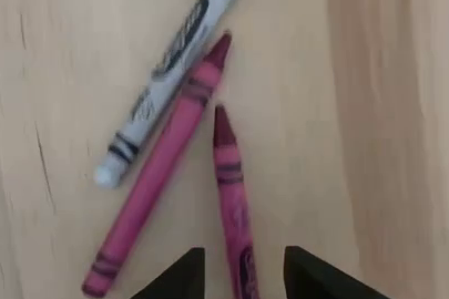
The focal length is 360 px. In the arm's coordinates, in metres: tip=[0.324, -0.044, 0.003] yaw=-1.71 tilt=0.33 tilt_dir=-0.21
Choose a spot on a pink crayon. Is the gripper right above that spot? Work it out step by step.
Pink crayon: pixel (196, 92)
Where the gripper would land: (248, 257)
Offset right in the image ≈ -0.016 m
Offset up in the image ≈ 0.050 m
Image right, in the arm's axes = (cos(yaw), sin(yaw)) = (cos(-1.71), sin(-1.71)) = (-0.139, -0.990)
Image up, in the arm's axes = (-sin(yaw), cos(yaw)) = (0.990, -0.139)
Move = offset right × image right + offset up × image up = -0.016 × (-0.139, -0.990) + 0.050 × (0.990, -0.139) = (0.052, 0.009) m
Goal = tip + move = (0.324, -0.044) + (0.052, 0.009) = (0.376, -0.035) m
Distance to move = √(0.052² + 0.009²) = 0.053 m
Lined up (within 0.02 m)? 0.053 ≥ 0.02, so no
